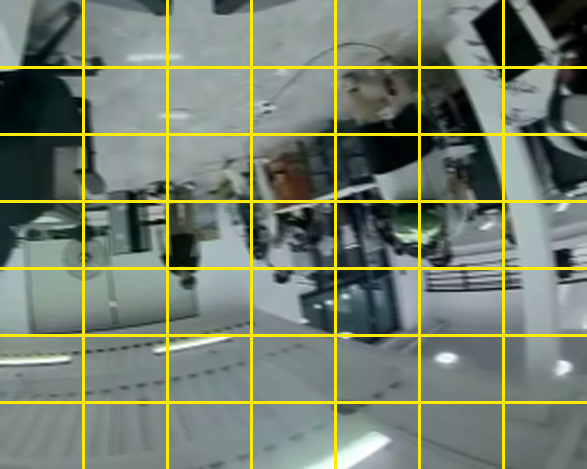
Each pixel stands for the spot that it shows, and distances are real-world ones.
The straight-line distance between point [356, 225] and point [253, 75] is 603 cm.
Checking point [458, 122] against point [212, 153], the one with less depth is point [458, 122].
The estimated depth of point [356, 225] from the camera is 736 cm.
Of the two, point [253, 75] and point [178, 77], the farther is point [253, 75].
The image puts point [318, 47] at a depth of 154 cm.
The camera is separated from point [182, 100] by 168 cm.
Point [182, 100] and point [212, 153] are 136 cm apart.
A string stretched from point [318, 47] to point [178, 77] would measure 90 cm.
